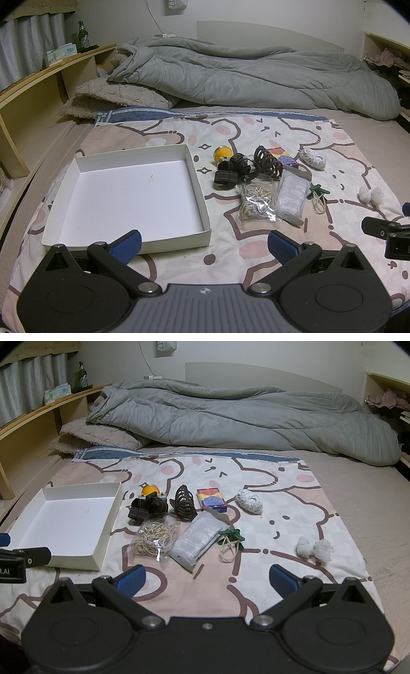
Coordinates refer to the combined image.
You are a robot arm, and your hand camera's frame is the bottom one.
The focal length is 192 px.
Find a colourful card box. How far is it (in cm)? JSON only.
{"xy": [211, 500], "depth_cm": 48.1}
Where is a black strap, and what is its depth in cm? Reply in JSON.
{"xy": [148, 500], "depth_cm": 42.7}
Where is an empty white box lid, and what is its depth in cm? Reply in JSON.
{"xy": [102, 543], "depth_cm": 35.3}
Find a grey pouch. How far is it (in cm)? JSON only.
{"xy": [198, 539], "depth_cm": 39.3}
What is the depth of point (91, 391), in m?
0.823
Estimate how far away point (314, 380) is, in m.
0.918
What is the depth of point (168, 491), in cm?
53.2
